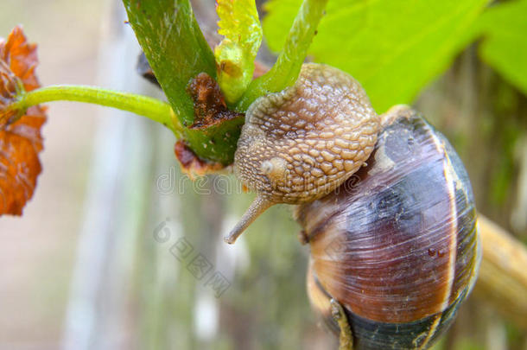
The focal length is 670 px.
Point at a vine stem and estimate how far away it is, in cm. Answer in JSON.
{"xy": [101, 98], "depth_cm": 9.1}
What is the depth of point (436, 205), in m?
0.095
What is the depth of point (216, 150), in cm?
9.5
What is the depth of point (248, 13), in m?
0.083
